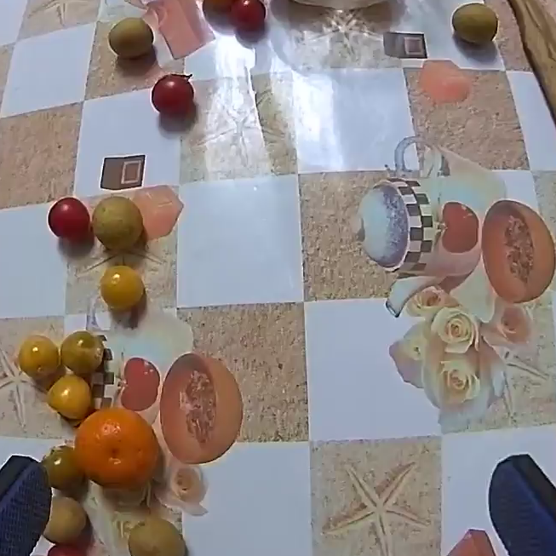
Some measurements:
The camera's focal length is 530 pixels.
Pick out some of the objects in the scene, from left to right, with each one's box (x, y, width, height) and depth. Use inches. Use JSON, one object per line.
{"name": "green-brown round fruit", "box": [42, 445, 43, 48], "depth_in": 9.3}
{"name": "green-brown round fruit", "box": [44, 496, 44, 48], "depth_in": 9.2}
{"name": "yellow cherry tomato", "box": [46, 374, 45, 48], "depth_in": 9.6}
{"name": "red cherry tomato", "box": [48, 197, 44, 44], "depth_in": 10.2}
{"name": "green-brown round fruit", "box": [92, 195, 51, 56], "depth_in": 9.9}
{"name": "yellow cherry tomato", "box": [100, 265, 45, 46], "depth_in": 9.8}
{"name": "green-brown round fruit", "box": [108, 19, 46, 40], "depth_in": 10.7}
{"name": "red cherry tomato", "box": [151, 74, 43, 42], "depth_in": 10.3}
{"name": "green-brown round fruit", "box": [451, 3, 47, 41], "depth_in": 9.9}

